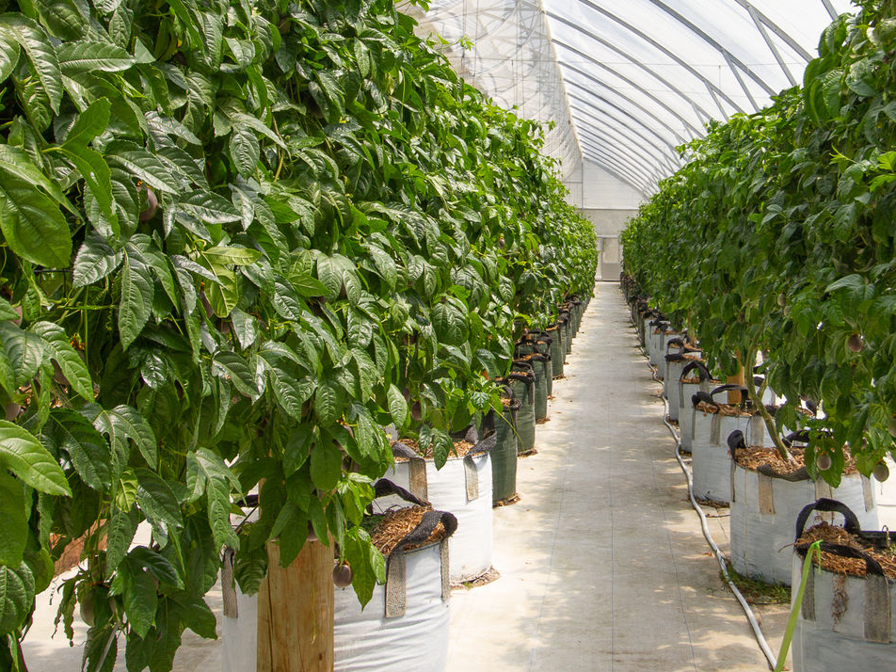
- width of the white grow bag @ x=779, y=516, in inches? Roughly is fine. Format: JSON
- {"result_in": 19}
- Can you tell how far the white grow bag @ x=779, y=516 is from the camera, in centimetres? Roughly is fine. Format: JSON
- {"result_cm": 337}
